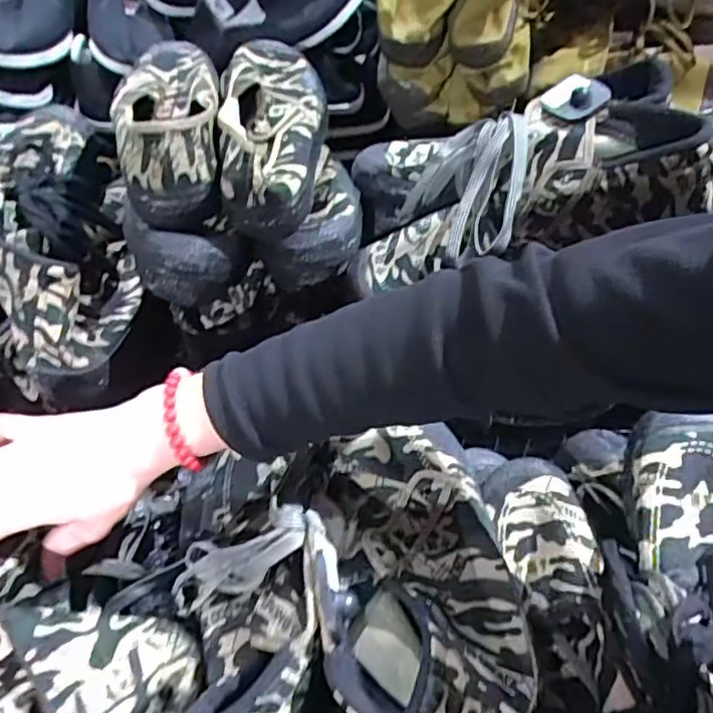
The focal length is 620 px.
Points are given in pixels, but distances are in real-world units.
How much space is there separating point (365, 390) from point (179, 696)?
0.777 feet

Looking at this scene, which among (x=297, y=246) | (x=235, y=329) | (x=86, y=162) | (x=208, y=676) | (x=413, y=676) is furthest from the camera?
(x=86, y=162)

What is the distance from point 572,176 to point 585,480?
0.756 ft

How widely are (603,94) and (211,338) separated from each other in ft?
1.268

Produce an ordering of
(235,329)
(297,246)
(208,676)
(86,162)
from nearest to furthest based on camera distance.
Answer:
(208,676) → (297,246) → (235,329) → (86,162)

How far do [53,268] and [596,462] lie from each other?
0.437 meters

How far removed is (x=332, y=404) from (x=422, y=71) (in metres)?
0.546

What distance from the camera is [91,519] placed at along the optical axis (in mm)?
395

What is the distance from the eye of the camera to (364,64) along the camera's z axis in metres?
0.845

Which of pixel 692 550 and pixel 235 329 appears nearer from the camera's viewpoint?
pixel 692 550

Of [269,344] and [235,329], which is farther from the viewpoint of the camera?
[235,329]

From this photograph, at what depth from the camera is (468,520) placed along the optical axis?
16.75 inches

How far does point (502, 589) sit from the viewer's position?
1.304 feet

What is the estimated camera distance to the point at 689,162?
1.401 feet

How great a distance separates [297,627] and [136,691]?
120mm

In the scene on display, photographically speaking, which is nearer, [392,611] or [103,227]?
[392,611]

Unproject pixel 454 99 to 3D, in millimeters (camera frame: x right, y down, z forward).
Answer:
(129, -338, 817)

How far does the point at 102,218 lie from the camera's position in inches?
23.06

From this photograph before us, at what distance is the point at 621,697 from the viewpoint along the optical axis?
1.114 ft

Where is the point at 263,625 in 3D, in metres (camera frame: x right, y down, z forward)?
(-0.055, 0.158, 0.367)

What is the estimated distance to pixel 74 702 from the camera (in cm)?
36.8

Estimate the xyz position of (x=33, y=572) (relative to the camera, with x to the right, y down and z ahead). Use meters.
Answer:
(-0.222, 0.149, 0.425)

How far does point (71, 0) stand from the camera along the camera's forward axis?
689 mm
